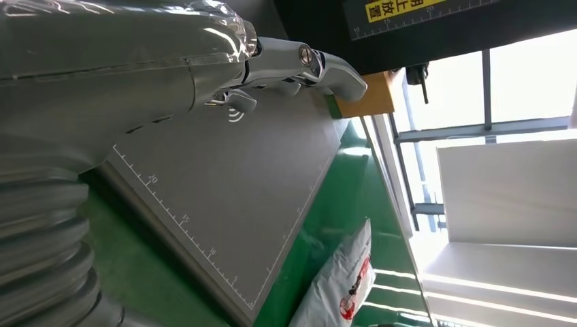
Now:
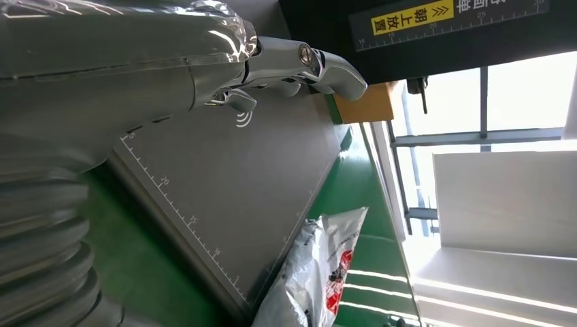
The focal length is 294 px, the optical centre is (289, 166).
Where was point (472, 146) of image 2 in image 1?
[477, 139]
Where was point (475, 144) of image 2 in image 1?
[480, 136]
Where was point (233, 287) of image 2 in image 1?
[231, 288]
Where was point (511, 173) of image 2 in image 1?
[518, 164]
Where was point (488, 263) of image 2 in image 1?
[497, 257]
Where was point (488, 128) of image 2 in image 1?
[493, 120]
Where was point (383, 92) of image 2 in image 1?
[382, 84]
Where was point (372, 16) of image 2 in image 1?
[366, 3]
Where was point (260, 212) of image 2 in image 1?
[258, 210]
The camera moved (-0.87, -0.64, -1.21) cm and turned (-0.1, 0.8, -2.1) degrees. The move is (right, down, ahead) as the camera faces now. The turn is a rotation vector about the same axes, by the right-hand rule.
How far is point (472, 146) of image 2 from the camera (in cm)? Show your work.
In image 1: (477, 139)
Lens distortion: small
Without the rotation = (477, 139) rotated by (0.1, -0.8, 2.1) degrees = (472, 145)
Disparity in y = 145 − 146 = -1 px, too small to triangulate
Depth ≈ 266.4 cm
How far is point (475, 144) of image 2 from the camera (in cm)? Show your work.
In image 1: (480, 136)
Lens distortion: small
Without the rotation = (480, 136) rotated by (0.1, -0.8, 2.1) degrees = (475, 143)
Disparity in y = 143 − 144 = -1 px, too small to triangulate
Depth ≈ 263.0 cm
